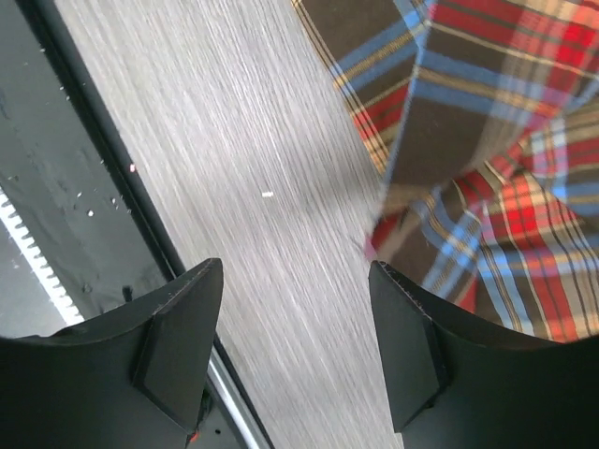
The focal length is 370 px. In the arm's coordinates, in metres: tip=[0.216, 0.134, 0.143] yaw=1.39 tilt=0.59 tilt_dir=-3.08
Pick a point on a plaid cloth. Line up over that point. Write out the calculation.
Plaid cloth: pixel (487, 140)
Going straight down, the gripper lands at: (325, 196)
Error right in the picture: about 0.087 m
Error up in the picture: about 0.048 m
Picture right, in the arm's axes = (cos(yaw), sin(yaw)) = (cos(1.39), sin(1.39)) = (0.180, 0.984)
Picture up, in the arm's axes = (-sin(yaw), cos(yaw)) = (-0.984, 0.180)
Move = error right * picture right + error up * picture up = 0.087 * (0.180, 0.984) + 0.048 * (-0.984, 0.180) = (-0.032, 0.094) m
Target = tip + move = (0.216, 0.134) + (-0.032, 0.094) = (0.184, 0.228) m
Length of the move = sqrt((-0.032)^2 + 0.094^2) = 0.099 m
Lined up before the move (within 0.02 m)? 0.099 >= 0.02, so no
